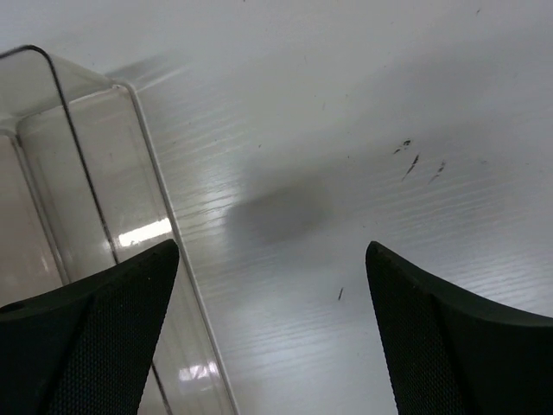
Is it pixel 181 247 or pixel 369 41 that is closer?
pixel 369 41

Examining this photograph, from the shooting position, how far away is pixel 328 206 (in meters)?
0.185

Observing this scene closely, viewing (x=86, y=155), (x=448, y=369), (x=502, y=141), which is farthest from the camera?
(x=86, y=155)

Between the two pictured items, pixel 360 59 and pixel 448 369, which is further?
pixel 360 59

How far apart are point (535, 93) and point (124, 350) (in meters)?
0.213

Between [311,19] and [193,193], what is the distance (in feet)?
0.367

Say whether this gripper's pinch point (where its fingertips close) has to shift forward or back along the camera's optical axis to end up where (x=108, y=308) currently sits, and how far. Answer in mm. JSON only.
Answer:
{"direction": "back", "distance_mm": 57}

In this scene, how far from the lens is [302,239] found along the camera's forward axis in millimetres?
189

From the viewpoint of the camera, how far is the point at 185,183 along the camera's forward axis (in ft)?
0.627

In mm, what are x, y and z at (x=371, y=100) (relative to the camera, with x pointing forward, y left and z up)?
(177, -46, 54)

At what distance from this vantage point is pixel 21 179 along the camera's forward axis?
0.199 m

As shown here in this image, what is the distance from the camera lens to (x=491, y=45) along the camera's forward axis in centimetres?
16.8

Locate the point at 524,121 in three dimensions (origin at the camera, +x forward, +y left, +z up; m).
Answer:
(0.171, -0.123, 0.043)

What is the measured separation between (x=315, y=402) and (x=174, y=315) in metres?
0.099

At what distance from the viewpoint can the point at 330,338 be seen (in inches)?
7.64

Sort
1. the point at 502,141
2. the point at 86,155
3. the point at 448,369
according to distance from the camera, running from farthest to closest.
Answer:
the point at 86,155, the point at 502,141, the point at 448,369

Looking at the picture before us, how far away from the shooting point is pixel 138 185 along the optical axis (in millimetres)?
193

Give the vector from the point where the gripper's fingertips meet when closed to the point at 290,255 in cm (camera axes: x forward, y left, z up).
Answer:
(4.1, -1.0, -0.9)

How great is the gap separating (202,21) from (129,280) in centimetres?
14.3

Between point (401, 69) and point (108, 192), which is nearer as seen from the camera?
point (401, 69)

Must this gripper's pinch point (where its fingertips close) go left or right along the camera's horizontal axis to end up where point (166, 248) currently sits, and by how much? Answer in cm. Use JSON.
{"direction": "left", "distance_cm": 4.2}

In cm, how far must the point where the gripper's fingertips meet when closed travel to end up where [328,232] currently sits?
4.9

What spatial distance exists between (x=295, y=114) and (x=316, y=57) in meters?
0.031

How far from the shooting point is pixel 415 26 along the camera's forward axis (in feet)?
0.560

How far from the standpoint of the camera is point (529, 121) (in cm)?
17.1

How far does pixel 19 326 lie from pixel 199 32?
0.542 ft

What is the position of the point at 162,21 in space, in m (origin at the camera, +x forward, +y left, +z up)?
(0.181, 0.066, 0.099)
